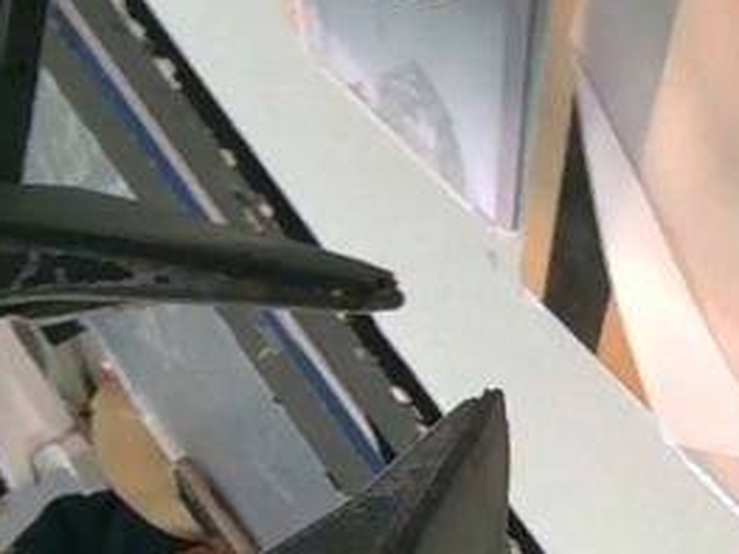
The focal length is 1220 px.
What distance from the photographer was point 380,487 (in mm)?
115

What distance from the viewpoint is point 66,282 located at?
6.85 inches

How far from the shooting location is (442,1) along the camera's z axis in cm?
17.4

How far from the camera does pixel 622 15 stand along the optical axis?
136 mm

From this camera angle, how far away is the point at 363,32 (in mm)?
199

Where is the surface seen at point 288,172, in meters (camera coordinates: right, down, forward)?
(-0.018, -0.026, 0.319)

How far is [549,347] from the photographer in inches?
9.12

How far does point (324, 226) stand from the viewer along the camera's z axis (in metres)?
0.31

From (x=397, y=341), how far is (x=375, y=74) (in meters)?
0.12

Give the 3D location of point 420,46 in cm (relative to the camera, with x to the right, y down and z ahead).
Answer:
(0.8, -3.5, 18.8)

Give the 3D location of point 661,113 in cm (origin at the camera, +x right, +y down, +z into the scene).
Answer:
(3.4, -1.9, 13.8)

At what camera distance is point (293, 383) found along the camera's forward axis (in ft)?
1.34

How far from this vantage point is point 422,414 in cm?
32.7
